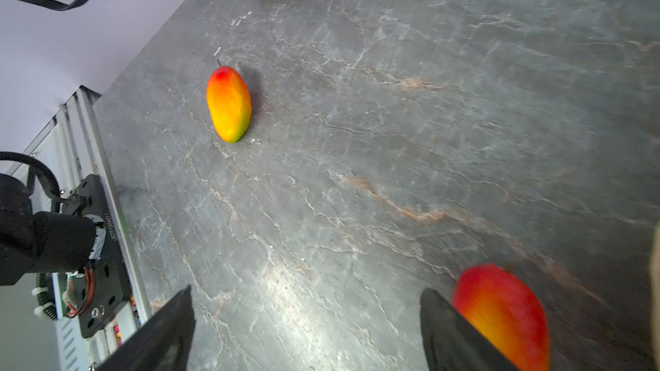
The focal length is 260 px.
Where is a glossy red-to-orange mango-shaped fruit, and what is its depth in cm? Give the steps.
Location: (228, 95)
Edge pixels: (219, 68), (240, 138)
Apparent size = √((240 − 219)² + (138 − 68)²) = 73 px
Real size ≈ 7.7 cm
Distance from the camera = focal length × real size ÷ apparent size = 260 × 7.7 ÷ 73 = 27.4 cm
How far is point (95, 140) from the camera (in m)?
0.428
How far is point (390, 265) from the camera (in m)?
0.204
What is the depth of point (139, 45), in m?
0.510
